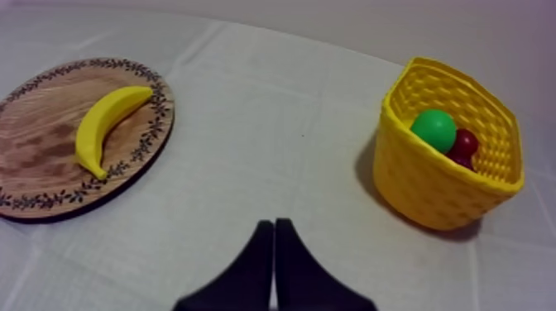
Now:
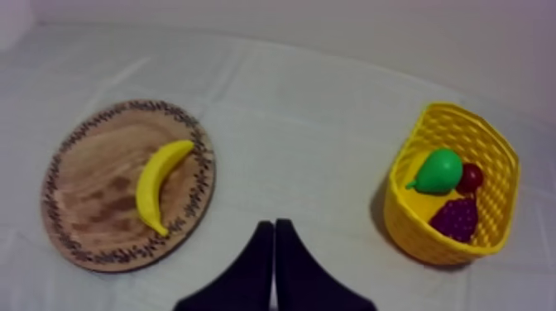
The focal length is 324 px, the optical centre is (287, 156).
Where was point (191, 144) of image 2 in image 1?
[149, 92]
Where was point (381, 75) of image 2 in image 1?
[357, 58]
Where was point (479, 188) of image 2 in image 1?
[473, 156]
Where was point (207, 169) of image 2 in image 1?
[164, 116]
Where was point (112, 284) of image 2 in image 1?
[28, 235]
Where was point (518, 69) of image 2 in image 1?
[497, 57]
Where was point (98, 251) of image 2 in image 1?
[19, 196]
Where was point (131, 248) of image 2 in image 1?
[58, 193]
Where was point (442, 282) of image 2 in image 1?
[450, 253]
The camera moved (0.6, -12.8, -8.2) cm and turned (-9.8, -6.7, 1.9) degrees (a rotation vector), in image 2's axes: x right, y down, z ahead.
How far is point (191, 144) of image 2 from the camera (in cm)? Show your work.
In image 1: (149, 92)
Lens distortion: too large to triangulate
Depth by eye ~ 46.4 cm
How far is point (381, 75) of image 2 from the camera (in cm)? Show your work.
In image 1: (357, 58)
Lens distortion: too large to triangulate
Depth by eye ~ 61.1 cm
